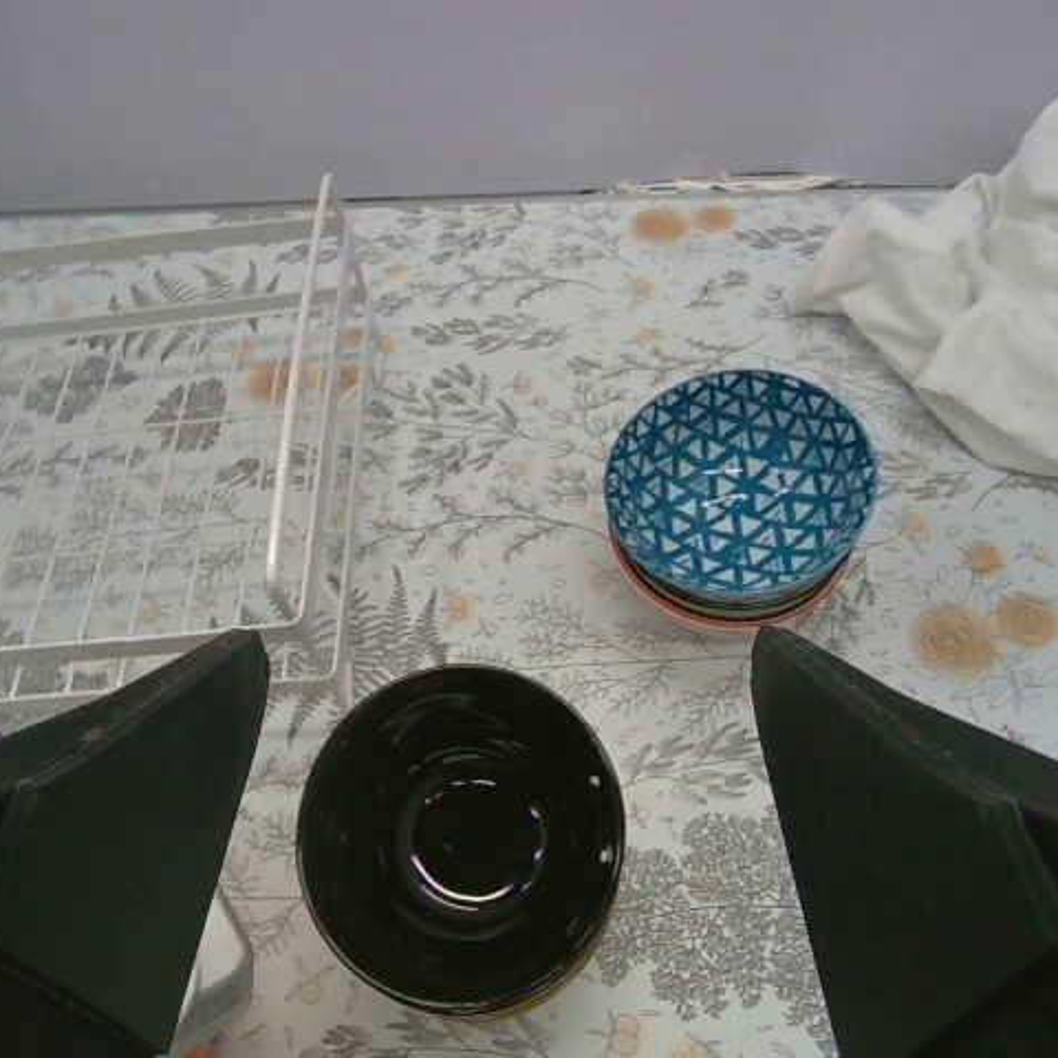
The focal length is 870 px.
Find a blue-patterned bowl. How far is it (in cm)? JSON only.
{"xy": [741, 486], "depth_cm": 43.0}
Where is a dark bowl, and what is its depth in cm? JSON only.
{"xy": [461, 838], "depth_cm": 33.5}
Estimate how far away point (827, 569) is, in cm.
35.5
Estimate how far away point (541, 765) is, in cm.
32.6
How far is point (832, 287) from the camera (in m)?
0.529
